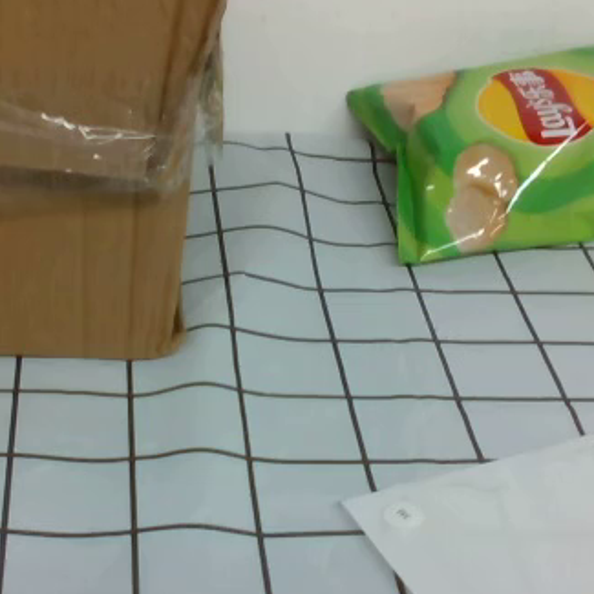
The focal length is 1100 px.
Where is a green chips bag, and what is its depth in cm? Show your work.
Pixel: (582, 145)
Endpoints: (546, 54), (579, 240)
Size in the image = √((579 − 546)² + (240 − 54)²) = 189 px
Real size ≈ 9.9 cm
Distance = focal length × real size / size in the image = 1100 × 9.9 / 189 = 57.6 cm
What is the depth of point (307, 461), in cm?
44.9
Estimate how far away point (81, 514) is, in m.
0.418
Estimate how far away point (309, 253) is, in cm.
55.7
